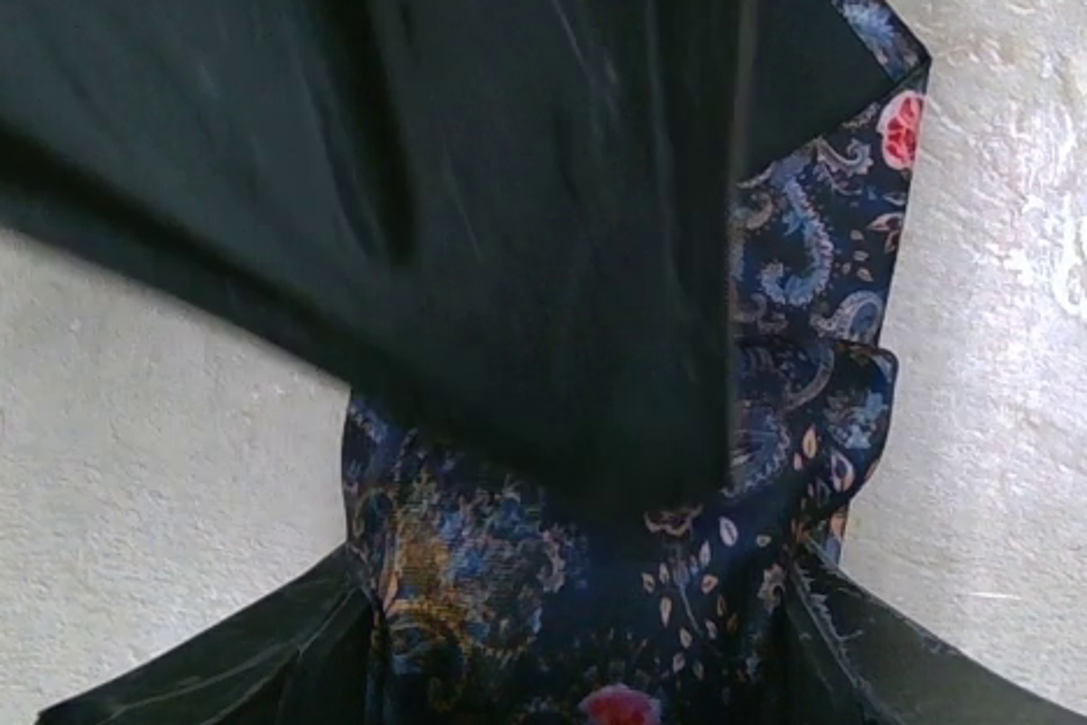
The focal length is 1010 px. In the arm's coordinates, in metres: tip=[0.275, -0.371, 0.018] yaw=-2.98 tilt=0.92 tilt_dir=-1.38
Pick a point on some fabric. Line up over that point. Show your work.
Fabric: pixel (572, 693)
Where the gripper would land: (595, 512)
Offset right in the image ~ 0.001 m
Offset up in the image ~ -0.015 m
Image right, in the arm's axes = (cos(yaw), sin(yaw)) = (cos(-2.98), sin(-2.98)) = (-0.987, -0.161)
Image up, in the arm's axes = (-sin(yaw), cos(yaw)) = (0.161, -0.987)
Move = offset right * image right + offset up * image up = 0.001 * (-0.987, -0.161) + (-0.015) * (0.161, -0.987) = (-0.003, 0.015) m
New position = tip + move = (0.275, -0.371) + (-0.003, 0.015) = (0.272, -0.356) m
Length of the move = sqrt((-0.003)**2 + 0.015**2) = 0.015 m
Lined up before the move (within 0.02 m)? 0.015 < 0.02, so yes
